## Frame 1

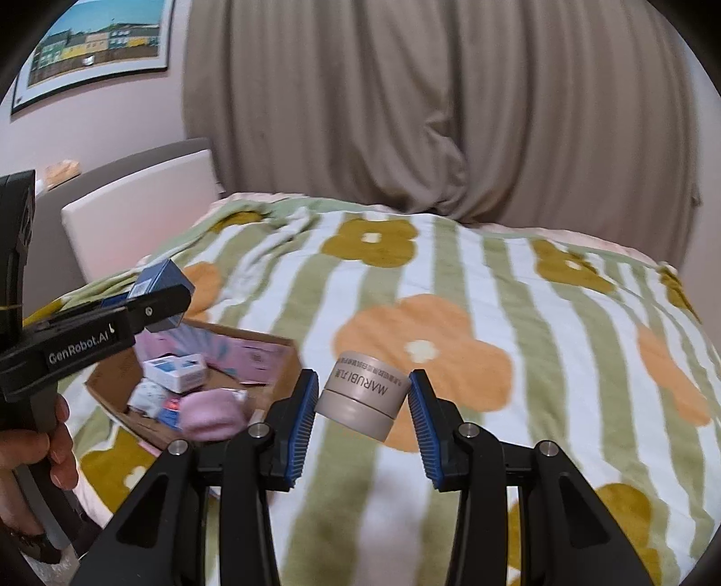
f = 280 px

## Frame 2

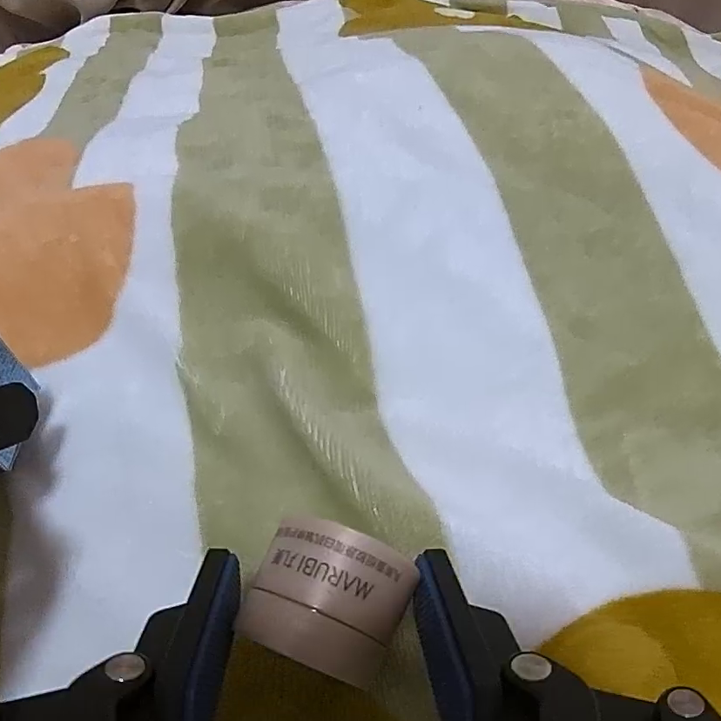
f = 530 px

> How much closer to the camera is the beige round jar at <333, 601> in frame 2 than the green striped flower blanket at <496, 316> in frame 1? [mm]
349 mm.
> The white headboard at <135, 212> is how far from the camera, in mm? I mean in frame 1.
624 mm.
